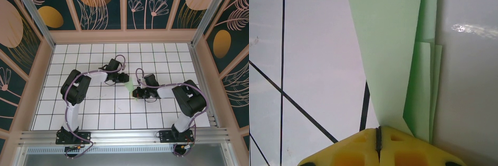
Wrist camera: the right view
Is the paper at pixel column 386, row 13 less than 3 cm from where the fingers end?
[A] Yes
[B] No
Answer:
[B]
